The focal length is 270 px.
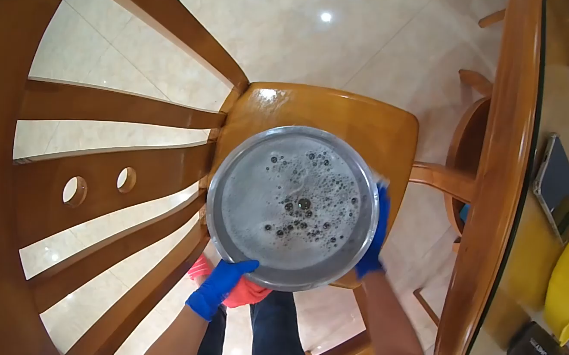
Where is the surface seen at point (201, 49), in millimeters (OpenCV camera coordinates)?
(-91, -146, 266)

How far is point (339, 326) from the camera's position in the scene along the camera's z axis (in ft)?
3.616

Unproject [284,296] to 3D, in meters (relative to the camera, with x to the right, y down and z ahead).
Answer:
(0.004, 0.329, 0.687)

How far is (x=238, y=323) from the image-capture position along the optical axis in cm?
111.3

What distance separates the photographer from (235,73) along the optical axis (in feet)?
1.264

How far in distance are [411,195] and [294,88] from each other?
841 mm

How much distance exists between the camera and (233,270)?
43.4 cm

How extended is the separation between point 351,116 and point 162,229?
0.387m

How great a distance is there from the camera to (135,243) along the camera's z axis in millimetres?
285

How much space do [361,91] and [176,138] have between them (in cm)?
69.2

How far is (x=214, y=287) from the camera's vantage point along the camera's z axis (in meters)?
0.403

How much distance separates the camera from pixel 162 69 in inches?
31.67

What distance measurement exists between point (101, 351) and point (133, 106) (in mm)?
272

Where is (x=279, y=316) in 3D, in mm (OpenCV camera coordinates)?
(-6, 343, 591)

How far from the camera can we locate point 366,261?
51.3cm

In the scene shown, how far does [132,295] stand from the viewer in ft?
0.962

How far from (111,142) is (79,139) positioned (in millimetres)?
161
